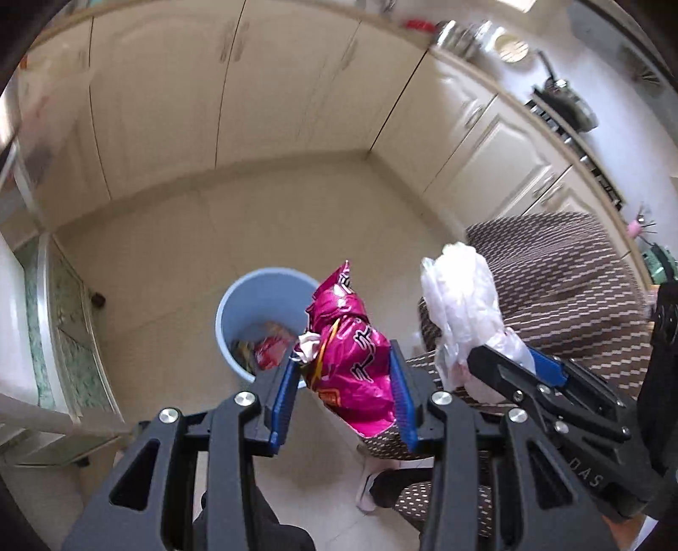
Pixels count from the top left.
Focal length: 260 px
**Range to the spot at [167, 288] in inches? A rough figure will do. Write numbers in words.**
twenty-six inches

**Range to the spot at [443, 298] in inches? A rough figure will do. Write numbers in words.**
six inches

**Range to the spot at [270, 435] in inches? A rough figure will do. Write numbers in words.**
three inches

